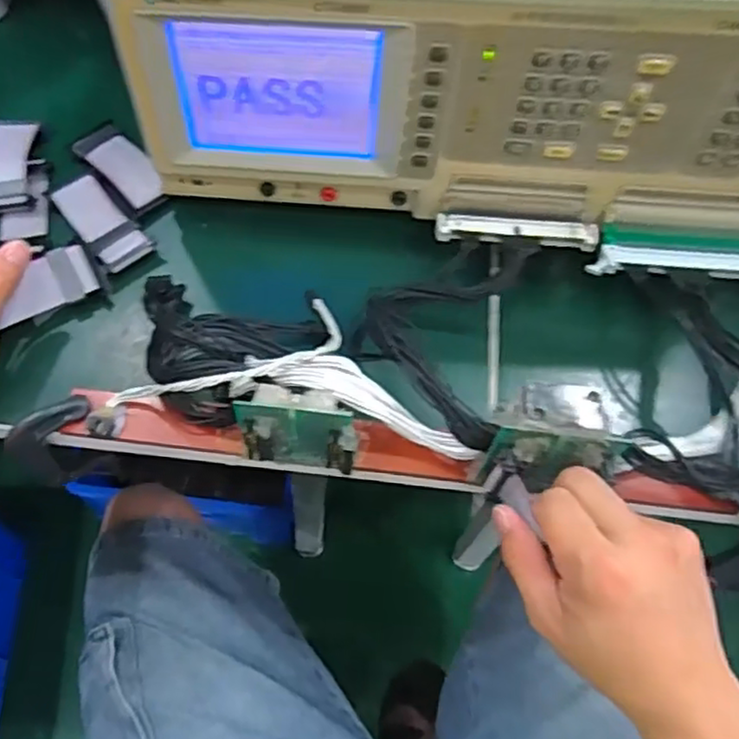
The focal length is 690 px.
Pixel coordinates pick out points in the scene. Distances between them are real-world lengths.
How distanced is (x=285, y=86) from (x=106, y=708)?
46.1 cm

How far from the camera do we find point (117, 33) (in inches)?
15.23

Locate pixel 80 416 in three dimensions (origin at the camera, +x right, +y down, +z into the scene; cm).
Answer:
(-18.7, 3.1, 42.3)

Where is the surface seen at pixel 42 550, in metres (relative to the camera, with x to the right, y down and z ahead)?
(-0.580, 0.321, 1.140)

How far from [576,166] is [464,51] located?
4.45 inches

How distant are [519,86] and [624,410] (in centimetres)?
20.9

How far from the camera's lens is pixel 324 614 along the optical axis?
108.1 cm

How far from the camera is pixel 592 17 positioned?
0.38m

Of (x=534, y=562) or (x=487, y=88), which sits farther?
(x=487, y=88)

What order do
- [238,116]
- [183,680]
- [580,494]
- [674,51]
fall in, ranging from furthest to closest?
1. [183,680]
2. [238,116]
3. [674,51]
4. [580,494]

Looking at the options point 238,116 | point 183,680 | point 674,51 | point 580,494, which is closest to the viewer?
point 580,494

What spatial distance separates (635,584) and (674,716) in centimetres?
6.0

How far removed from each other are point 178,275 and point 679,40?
1.086ft

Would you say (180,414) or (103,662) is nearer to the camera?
(180,414)

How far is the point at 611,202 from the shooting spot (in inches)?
19.10

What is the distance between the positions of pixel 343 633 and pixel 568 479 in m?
0.80

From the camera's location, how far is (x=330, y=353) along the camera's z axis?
42.6 centimetres

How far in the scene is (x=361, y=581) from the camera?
109.0cm

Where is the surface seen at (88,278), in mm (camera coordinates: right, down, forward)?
(-196, -63, 464)

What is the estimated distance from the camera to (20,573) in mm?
1125

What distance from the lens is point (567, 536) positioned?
335 mm

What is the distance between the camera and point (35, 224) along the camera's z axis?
500 mm

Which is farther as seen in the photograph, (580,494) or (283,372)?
(283,372)
